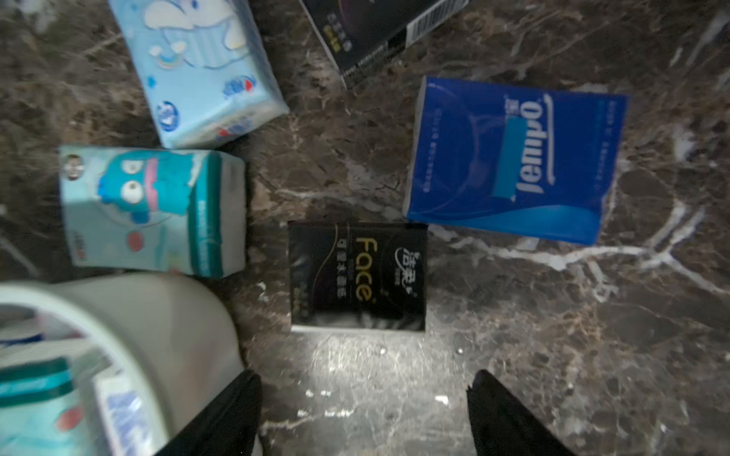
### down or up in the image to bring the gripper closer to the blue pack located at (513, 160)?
up

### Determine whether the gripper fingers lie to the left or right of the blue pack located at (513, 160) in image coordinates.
left

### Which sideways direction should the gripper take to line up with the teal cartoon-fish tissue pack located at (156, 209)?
left

